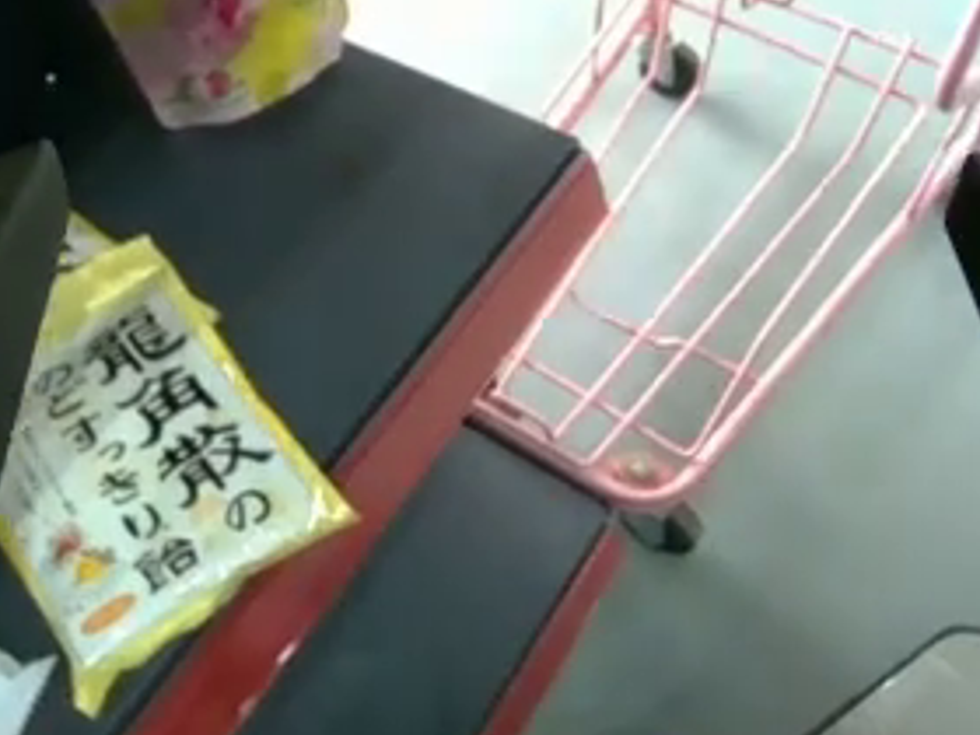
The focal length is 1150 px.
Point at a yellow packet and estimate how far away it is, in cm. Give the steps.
Pixel: (162, 495)
Endpoints: (5, 552), (243, 374)
Size in the image = √((243 - 5)² + (552 - 374)²) = 297 px
Physical size ≈ 12.4 cm
Depth = focal length · physical size / size in the image = 1150 · 12.4 / 297 = 48.0 cm
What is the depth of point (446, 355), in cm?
56.9
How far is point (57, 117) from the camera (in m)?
0.664
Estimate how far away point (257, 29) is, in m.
0.639
